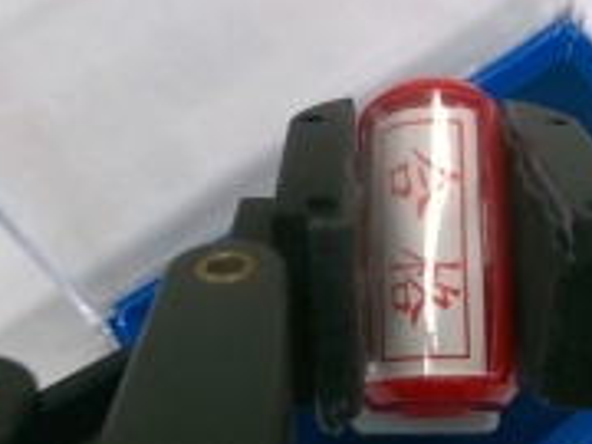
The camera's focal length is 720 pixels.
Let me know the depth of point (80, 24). 8.2 inches.
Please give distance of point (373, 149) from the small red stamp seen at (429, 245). 0.7 inches.
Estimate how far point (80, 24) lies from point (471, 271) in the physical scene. 5.9 inches.
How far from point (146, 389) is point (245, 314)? 0.5 inches.
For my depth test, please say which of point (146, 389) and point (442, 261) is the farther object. Point (442, 261).
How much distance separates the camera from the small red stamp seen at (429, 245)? 3.9 inches.
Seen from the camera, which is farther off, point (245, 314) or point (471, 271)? Point (471, 271).
